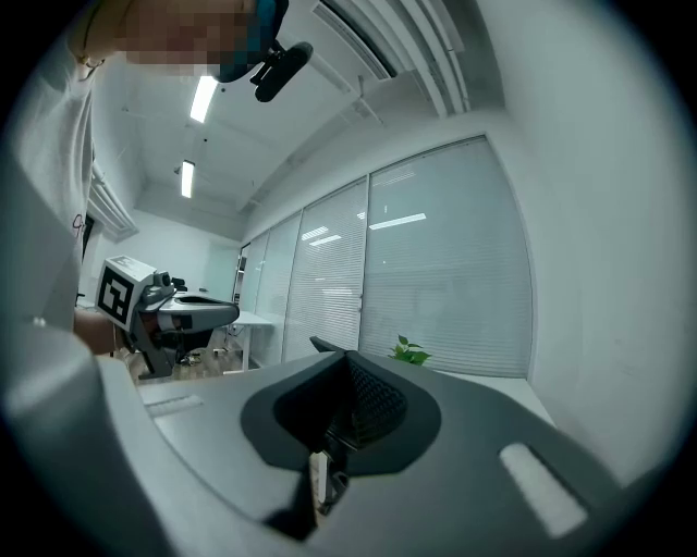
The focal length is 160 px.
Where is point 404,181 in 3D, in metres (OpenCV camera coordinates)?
(0.502, -0.871, 1.339)

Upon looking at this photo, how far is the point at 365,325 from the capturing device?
1.331 m

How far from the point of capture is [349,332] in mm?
1408

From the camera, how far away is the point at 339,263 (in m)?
1.641

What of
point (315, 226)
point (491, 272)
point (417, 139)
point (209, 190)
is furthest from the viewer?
point (209, 190)

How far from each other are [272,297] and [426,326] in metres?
2.196

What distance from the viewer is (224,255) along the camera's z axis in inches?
155.06

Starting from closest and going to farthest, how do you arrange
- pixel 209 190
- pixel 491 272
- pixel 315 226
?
1. pixel 491 272
2. pixel 315 226
3. pixel 209 190

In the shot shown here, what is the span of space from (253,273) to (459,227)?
11.614 feet

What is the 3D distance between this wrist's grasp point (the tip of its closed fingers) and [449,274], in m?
1.137

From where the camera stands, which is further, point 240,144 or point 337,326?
point 240,144

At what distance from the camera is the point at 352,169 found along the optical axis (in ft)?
5.914

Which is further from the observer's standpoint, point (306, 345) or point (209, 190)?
point (209, 190)

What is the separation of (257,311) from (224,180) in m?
3.138

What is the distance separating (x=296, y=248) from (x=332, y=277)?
0.880 m

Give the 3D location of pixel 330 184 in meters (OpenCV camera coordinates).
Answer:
(-0.254, -1.217, 2.001)

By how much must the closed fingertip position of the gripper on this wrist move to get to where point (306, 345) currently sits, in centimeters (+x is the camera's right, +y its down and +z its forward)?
(-47.6, 72.7, 161.7)

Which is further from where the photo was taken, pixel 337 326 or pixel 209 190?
pixel 209 190

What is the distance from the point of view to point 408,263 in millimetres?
1205

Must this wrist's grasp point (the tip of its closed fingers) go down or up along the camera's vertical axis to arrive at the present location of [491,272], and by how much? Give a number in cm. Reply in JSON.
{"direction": "up", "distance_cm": 7.5}

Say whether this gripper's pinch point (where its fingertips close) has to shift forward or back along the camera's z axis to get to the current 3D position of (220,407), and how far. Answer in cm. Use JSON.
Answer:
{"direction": "back", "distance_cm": 6.2}

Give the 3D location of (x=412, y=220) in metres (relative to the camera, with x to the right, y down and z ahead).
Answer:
(0.505, -0.451, 1.241)

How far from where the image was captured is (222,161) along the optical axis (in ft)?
7.916

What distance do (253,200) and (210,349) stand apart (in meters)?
3.694

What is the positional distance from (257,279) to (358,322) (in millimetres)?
2462

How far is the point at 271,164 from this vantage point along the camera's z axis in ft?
8.888

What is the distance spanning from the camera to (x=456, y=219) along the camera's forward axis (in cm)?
102.5
